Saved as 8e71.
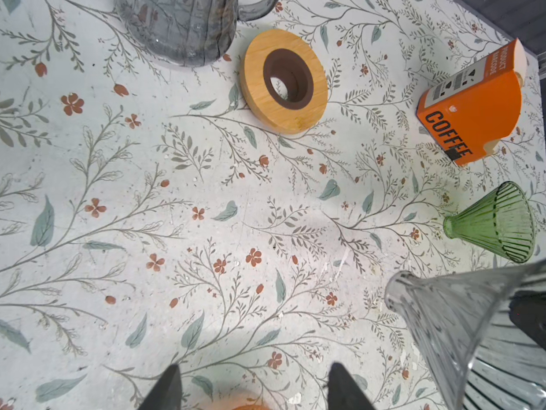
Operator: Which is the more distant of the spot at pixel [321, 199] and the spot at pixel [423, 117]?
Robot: the spot at pixel [423, 117]
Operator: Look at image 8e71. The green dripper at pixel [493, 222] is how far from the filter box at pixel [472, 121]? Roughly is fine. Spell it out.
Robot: thirteen centimetres
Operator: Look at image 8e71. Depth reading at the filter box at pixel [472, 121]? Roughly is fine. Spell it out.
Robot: forty-two centimetres
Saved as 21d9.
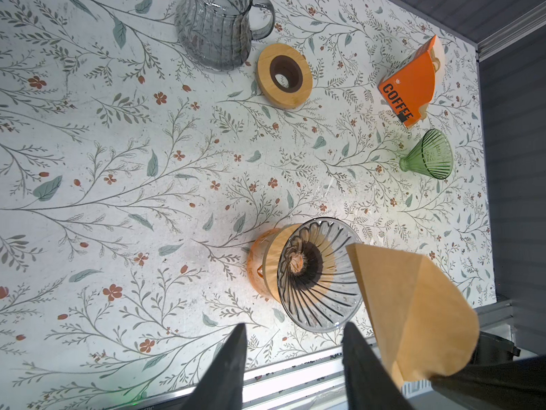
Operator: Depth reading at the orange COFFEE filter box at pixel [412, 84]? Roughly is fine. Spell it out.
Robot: forty-four centimetres
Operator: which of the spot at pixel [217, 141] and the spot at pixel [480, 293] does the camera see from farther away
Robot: the spot at pixel [480, 293]
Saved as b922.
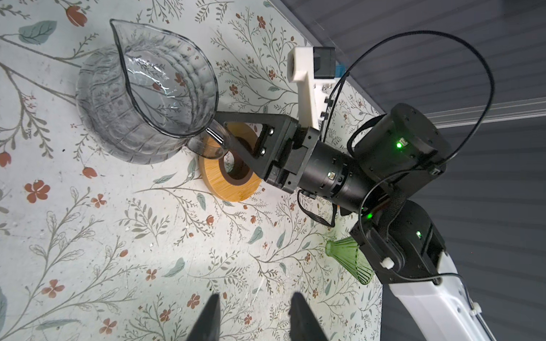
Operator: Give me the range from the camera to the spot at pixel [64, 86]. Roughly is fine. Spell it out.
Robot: twenty centimetres
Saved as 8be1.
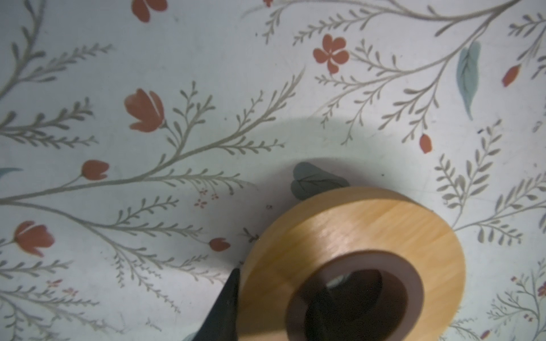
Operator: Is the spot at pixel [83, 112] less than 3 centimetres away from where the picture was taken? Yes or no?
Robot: no
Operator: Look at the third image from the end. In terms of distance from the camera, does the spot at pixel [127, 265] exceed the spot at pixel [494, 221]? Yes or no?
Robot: no
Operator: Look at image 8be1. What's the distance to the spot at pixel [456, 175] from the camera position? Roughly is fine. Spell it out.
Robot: ten centimetres
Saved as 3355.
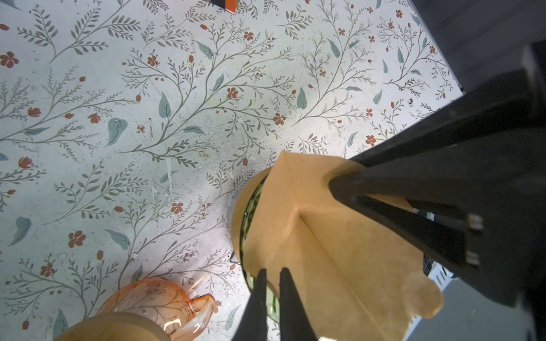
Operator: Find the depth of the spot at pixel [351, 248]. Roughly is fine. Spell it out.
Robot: thirteen centimetres
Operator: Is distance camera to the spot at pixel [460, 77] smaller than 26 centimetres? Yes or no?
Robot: no
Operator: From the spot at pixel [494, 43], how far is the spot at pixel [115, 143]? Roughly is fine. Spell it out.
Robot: sixty-eight centimetres
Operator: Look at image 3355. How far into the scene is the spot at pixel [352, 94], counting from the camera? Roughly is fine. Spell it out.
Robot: thirty-three centimetres
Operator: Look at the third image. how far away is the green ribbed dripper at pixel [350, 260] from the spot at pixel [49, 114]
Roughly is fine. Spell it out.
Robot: forty-seven centimetres
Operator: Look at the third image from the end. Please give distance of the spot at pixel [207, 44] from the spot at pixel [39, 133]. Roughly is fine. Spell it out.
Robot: twenty-one centimetres
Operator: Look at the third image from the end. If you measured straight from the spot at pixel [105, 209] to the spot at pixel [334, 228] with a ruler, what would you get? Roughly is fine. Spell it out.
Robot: forty-five centimetres
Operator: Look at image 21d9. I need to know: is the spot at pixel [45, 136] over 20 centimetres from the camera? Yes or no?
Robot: yes
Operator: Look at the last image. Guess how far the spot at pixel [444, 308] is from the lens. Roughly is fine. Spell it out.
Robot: thirty-three centimetres
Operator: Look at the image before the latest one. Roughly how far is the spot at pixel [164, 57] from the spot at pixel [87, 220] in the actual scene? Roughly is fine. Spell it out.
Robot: eight centimetres
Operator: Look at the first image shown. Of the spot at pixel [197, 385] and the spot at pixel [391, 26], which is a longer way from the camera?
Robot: the spot at pixel [391, 26]
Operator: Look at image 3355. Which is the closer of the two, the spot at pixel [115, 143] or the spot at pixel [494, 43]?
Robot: the spot at pixel [115, 143]
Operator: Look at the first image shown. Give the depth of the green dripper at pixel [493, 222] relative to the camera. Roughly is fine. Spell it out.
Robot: thirty-seven centimetres
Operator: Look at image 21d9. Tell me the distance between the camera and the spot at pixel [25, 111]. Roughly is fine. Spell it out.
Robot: thirty centimetres
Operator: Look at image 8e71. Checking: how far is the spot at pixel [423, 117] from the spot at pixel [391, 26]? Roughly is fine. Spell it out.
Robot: thirteen centimetres
